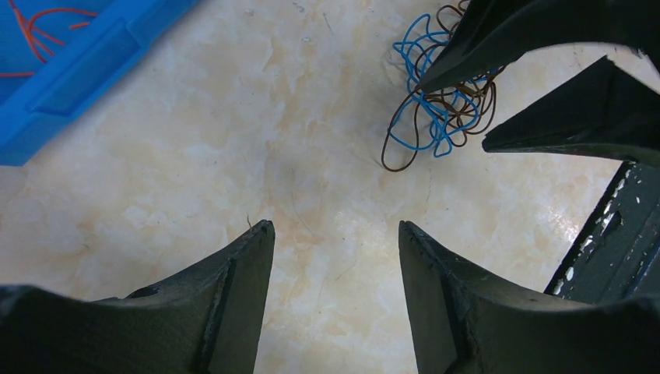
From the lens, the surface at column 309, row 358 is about 11 inches away.
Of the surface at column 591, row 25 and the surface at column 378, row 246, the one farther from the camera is the surface at column 378, row 246.
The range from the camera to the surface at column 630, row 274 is 12 inches.
